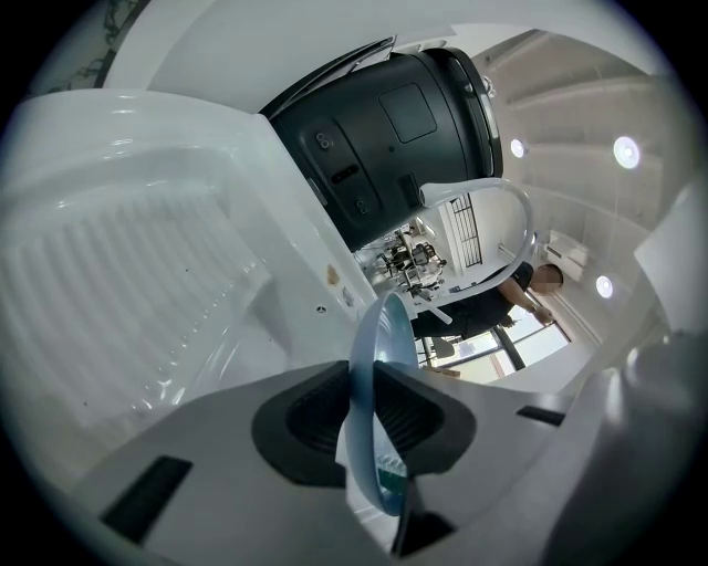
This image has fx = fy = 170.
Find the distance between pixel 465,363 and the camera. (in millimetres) Around 4142 mm.
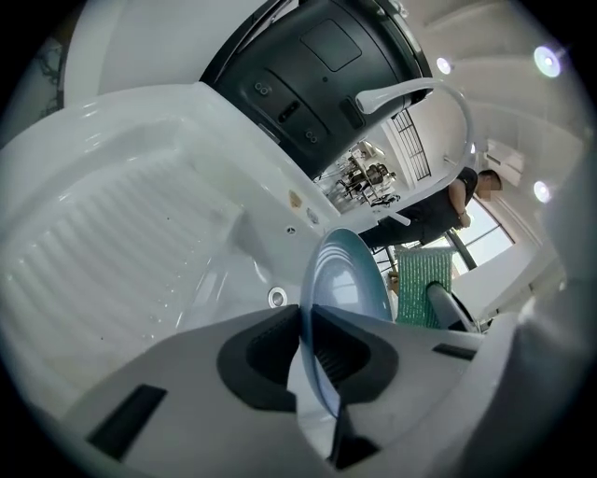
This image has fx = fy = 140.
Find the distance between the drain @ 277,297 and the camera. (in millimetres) Around 339 mm.
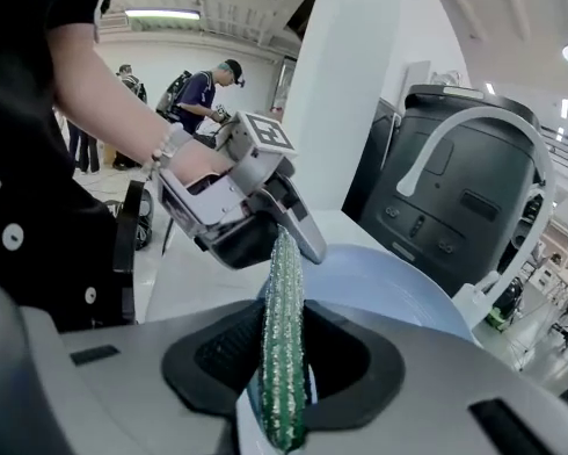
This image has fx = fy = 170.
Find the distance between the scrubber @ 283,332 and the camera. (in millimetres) Around 80 mm.
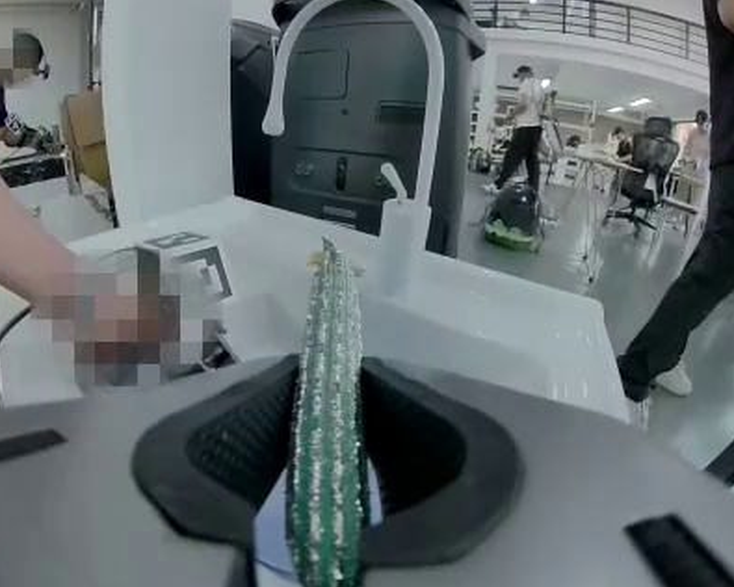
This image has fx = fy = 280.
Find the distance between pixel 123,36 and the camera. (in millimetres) Around 239 mm.
